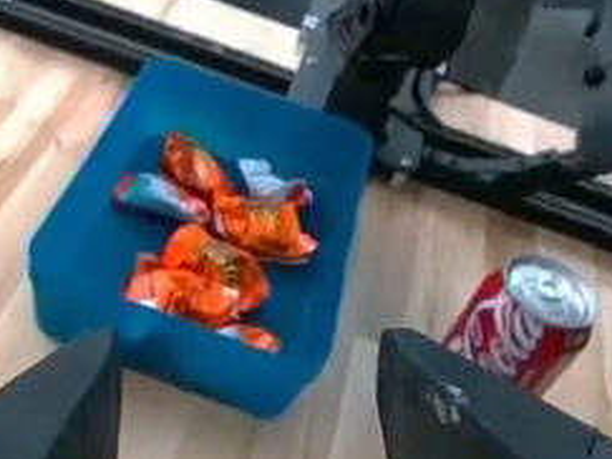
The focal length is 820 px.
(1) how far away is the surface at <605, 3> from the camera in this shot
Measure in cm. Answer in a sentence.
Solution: I'd say 329.2cm.
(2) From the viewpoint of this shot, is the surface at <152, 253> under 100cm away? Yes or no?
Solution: yes
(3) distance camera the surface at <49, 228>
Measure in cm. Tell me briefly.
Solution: Close to 48.6cm.
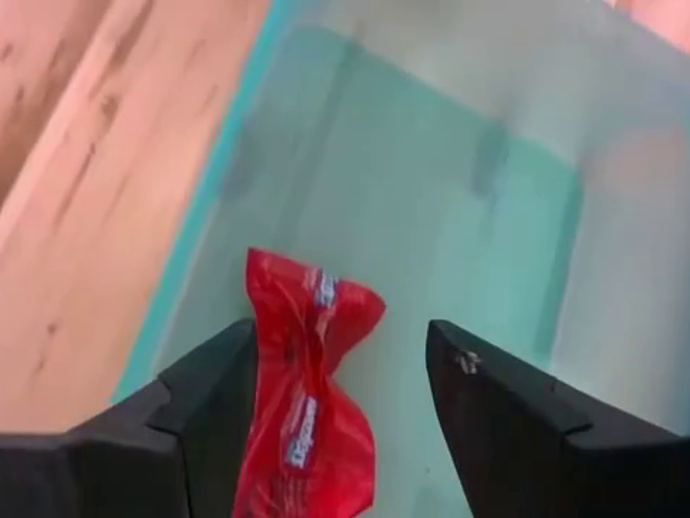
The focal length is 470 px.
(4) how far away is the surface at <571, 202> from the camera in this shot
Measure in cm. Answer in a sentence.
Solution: I'd say 24.3cm.
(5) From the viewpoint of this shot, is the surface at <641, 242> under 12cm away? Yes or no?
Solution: no
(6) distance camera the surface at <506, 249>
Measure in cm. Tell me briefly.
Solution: Close to 22.4cm.
